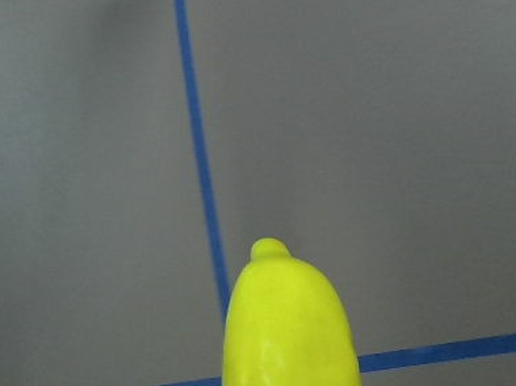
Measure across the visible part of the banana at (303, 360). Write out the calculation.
True size ≈ 3.2 cm
Endpoints: (224, 360), (356, 360)
Size in the image = 356 - 224 = 132 px
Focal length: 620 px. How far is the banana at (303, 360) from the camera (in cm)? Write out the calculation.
Distance = focal length * true size / size in the image = 620 * 3.2 / 132 = 15.0 cm
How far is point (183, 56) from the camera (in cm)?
50.0
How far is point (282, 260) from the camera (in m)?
0.17
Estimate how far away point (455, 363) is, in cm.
36.3
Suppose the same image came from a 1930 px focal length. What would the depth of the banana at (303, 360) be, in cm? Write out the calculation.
Distance = focal length * true size / size in the image = 1930 * 3.2 / 132 = 46.8 cm
